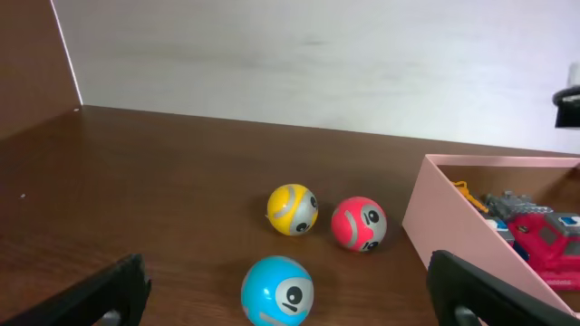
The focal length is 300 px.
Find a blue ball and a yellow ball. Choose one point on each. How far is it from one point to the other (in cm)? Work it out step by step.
Blue ball: pixel (276, 285), depth ≈ 22.0 cm
Yellow ball: pixel (293, 205), depth ≈ 31.9 cm
Difference across the image ≈ 4.8 cm
Depth difference = 31.9 − 22.0 = 9.9 cm
Total distance = √(difference across the image² + depth difference²) = √(4.8² + 9.9²) = 11.0 cm
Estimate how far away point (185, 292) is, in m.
0.276
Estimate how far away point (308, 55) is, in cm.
56.9
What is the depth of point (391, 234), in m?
0.359
